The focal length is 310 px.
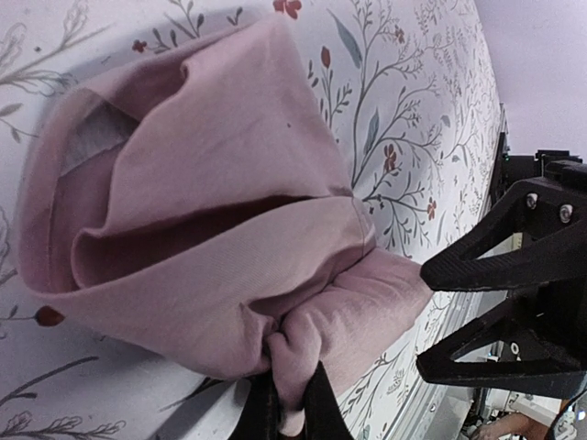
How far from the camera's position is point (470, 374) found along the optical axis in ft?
0.320

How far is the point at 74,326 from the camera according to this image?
0.061m

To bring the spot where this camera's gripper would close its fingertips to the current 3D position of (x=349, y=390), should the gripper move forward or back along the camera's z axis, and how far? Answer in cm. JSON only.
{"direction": "forward", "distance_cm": 5.7}

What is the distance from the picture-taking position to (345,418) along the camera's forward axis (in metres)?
0.151

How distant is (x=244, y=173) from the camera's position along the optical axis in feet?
0.260

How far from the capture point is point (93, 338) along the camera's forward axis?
0.064 metres

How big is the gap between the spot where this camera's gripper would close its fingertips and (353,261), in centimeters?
5.0

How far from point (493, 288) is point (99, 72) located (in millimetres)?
130

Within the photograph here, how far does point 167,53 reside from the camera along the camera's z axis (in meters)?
0.069

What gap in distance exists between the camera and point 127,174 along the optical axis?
60 mm

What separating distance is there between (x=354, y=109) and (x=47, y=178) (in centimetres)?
12.3

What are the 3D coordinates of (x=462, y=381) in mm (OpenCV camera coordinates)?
(67, 65, 97)

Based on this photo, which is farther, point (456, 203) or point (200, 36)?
point (456, 203)

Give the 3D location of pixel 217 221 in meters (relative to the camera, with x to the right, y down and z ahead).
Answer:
(-0.018, 0.001, 0.078)

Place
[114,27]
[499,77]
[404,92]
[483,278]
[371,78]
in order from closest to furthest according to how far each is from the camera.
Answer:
1. [114,27]
2. [483,278]
3. [371,78]
4. [404,92]
5. [499,77]

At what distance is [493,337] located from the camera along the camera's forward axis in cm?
12.6

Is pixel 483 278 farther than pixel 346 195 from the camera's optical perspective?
No

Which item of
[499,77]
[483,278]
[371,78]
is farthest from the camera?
[499,77]

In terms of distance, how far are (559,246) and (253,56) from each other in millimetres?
112

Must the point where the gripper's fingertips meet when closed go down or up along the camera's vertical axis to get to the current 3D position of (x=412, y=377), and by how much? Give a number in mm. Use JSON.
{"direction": "down", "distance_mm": 80}

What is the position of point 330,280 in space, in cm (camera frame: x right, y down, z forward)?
(1.5, 2.4, 11.2)

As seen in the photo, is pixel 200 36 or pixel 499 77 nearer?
pixel 200 36

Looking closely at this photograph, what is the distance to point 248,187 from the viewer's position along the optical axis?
0.080 metres

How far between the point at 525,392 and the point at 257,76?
0.155 metres

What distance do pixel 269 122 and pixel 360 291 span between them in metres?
0.066

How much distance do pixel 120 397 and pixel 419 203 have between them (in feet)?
0.629

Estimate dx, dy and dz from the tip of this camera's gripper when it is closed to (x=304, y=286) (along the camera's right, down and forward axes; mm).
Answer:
(4, -29, 7)
